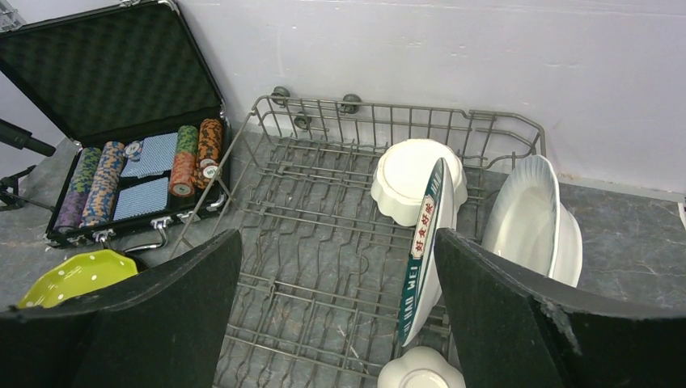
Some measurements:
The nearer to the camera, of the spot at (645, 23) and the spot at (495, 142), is the spot at (645, 23).
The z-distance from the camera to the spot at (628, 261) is seventeen inches.
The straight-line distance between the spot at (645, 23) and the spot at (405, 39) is ten inches.
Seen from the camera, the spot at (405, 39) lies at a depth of eighteen inches.
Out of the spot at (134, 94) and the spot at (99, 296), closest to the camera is the spot at (99, 296).
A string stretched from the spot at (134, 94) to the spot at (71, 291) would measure thirteen inches.
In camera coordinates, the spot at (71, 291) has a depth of nineteen inches.
